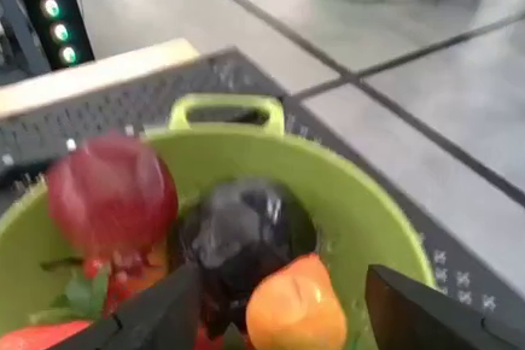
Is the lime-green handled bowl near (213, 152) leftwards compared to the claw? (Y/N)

Y

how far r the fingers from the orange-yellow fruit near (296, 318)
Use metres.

about 0.012 m

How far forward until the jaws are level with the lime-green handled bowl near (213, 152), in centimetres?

about 8.2 cm

